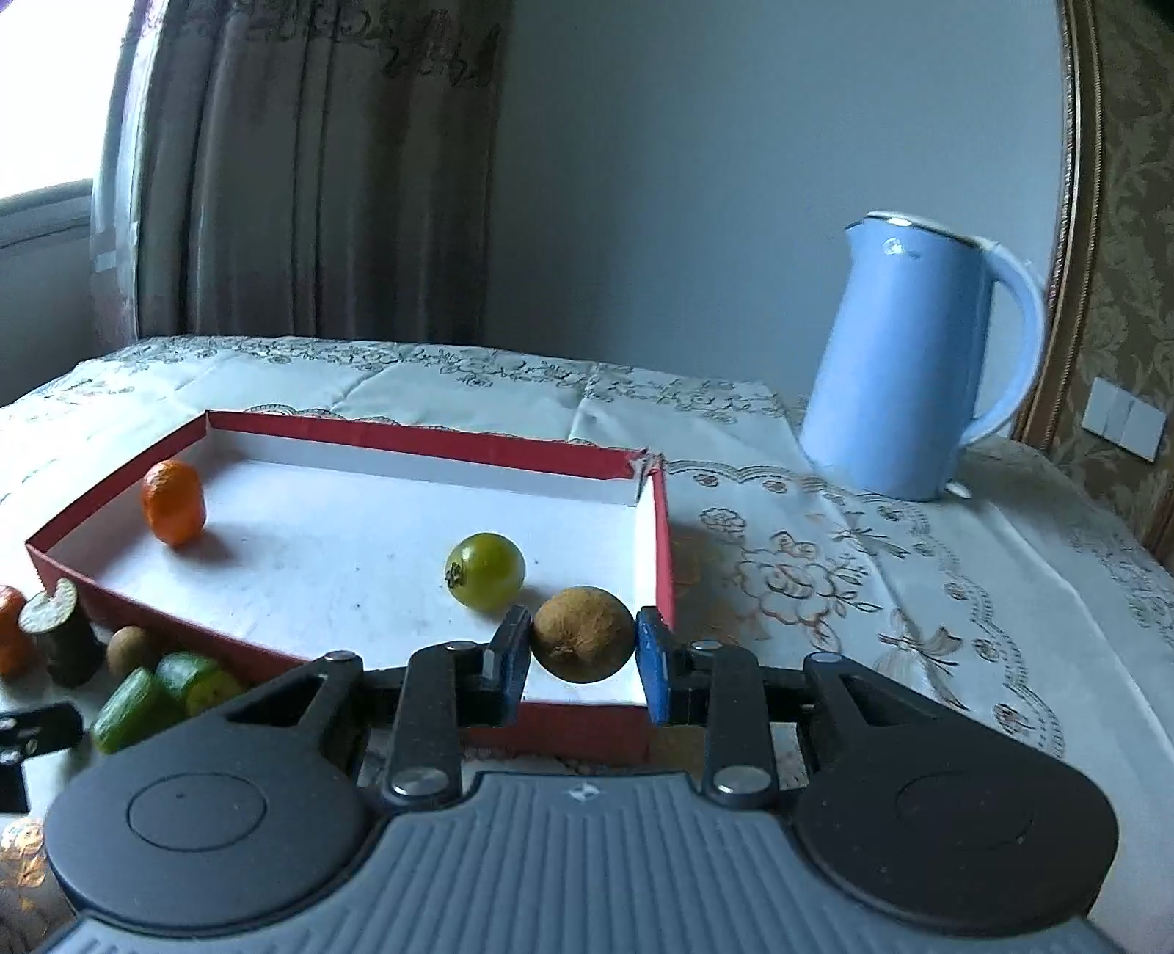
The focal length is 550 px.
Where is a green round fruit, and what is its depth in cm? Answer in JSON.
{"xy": [483, 568], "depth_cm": 22.6}
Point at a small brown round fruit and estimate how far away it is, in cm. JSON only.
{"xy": [585, 634], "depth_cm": 12.7}
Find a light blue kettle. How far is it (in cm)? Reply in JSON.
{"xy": [890, 419], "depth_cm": 38.7}
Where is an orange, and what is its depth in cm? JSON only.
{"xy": [173, 492], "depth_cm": 22.5}
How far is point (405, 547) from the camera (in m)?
0.273
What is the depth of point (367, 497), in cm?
30.8
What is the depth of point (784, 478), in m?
0.399
